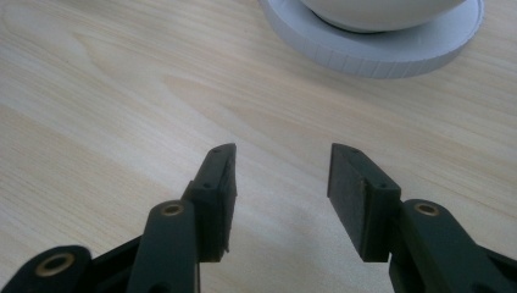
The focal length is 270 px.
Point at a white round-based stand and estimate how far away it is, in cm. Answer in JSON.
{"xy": [404, 53], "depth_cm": 17.0}
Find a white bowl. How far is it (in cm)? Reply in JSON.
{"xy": [360, 15], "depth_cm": 15.1}
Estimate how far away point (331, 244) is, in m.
0.13
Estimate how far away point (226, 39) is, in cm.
19.2
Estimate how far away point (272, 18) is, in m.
0.19
